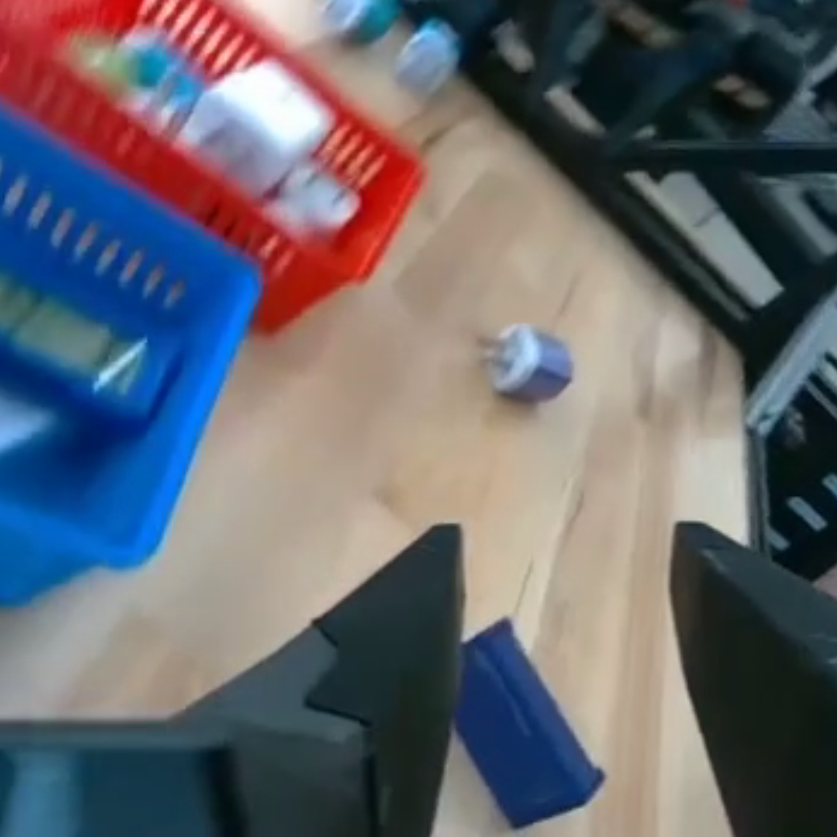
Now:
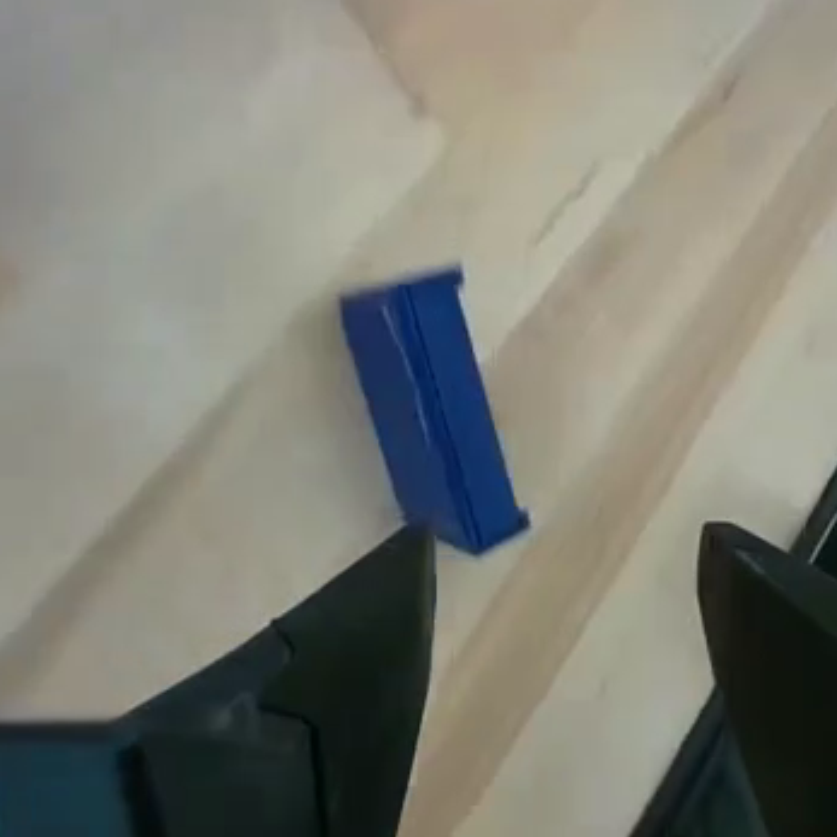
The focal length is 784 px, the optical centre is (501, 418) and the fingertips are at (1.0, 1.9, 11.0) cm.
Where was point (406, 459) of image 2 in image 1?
[504, 766]
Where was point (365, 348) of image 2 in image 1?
[459, 697]
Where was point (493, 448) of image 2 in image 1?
[564, 726]
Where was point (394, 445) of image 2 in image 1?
[491, 764]
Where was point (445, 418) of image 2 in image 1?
[532, 714]
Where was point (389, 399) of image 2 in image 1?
[485, 730]
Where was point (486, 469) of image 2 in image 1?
[566, 742]
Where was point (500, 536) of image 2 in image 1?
[591, 785]
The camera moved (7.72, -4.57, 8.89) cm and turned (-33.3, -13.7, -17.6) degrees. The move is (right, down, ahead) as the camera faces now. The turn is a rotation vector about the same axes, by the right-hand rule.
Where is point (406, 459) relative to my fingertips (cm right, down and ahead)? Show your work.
Match in image 1: (504, 766)
Lens distortion: small
With the camera's turn undone = (504, 766) rotated by (33.3, 13.7, 17.6) degrees = (658, 310)
Parallax in x = 658 - 406 = 252 px
Pixels from centre = 658 - 501 = 157 px
Depth = (focal length * move right - pixels from centre * move ahead) / parallax = (784 * 7.72 - 157 * 8.89) / 252 = (6052.48 - 1395.73) / 252 = 4656.75 / 252 = 18.5 cm
Right of the camera = (x - centre x) * depth / focal length = (406 - 501) * 18.5 / 784 = -2.2 cm
Down from the camera = (y - centre y) * depth / focal length = (459 - 418) * 18.5 / 784 = 1.0 cm
From the fingertips = (right, down, depth) - fingertips = (-2.2, 1.0, 18.5) - (1.0, 1.9, 11.0) = (-3.2, -0.9, 7.5) cm
Between the fingers? no
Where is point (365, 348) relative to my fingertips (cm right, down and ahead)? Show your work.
Match in image 1: (459, 697)
Lens distortion: small
With the camera's turn undone = (459, 697) rotated by (33.3, 13.7, 17.6) degrees = (639, 236)
Parallax in x = 639 - 365 = 274 px
Pixels from centre = 639 - 501 = 138 px
Depth = (focal length * move right - pixels from centre * move ahead) / parallax = (784 * 7.72 - 138 * 8.89) / 274 = (6052.48 - 1226.82) / 274 = 4825.66 / 274 = 17.6 cm
Right of the camera = (x - centre x) * depth / focal length = (365 - 501) * 17.6 / 784 = -3.1 cm
Down from the camera = (y - centre y) * depth / focal length = (348 - 418) * 17.6 / 784 = -1.6 cm
From the fingertips = (right, down, depth) - fingertips = (-3.1, -1.6, 17.6) - (1.0, 1.9, 11.0) = (-4.1, -3.5, 6.6) cm
Between the fingers? no
